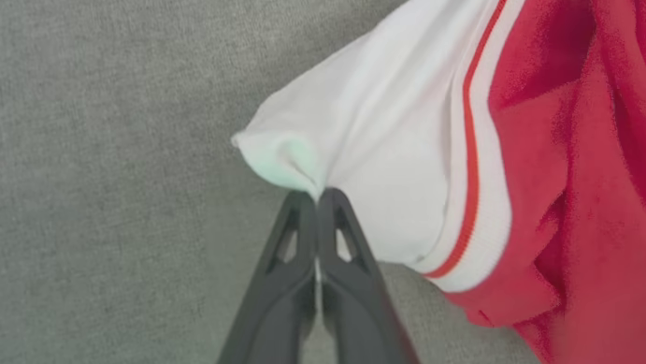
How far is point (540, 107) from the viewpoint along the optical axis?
143mm

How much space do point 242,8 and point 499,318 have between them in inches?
6.39

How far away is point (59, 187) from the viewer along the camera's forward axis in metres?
0.193

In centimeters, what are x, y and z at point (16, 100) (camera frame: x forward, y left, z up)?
(19.8, 13.6, 3.6)

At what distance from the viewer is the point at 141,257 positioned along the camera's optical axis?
0.191 m

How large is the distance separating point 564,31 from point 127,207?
0.182 m

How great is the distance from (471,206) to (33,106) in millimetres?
186

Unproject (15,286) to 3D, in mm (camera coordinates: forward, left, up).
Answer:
(191, 126, -43)

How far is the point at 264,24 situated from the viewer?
0.201m

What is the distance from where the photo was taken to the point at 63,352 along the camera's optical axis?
18.9 centimetres

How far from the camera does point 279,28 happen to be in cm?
20.1

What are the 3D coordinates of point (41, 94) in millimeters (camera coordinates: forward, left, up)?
(198, 125, 39)

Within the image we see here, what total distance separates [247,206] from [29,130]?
3.97 inches

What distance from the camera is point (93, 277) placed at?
190mm

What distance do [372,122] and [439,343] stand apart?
11.1cm

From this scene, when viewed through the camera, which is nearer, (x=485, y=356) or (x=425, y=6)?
(x=425, y=6)

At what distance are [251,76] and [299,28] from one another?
0.031 m

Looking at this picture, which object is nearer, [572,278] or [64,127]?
[572,278]

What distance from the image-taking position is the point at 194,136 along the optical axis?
196 millimetres

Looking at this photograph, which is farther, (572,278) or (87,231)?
(87,231)

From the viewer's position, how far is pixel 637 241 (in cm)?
13.3
